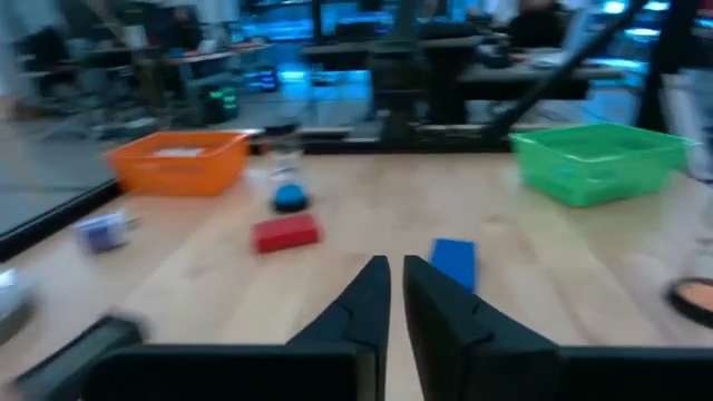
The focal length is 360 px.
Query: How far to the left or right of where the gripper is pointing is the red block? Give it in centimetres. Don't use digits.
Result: Left by eight centimetres.
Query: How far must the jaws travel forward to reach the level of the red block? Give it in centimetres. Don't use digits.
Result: Twenty centimetres.
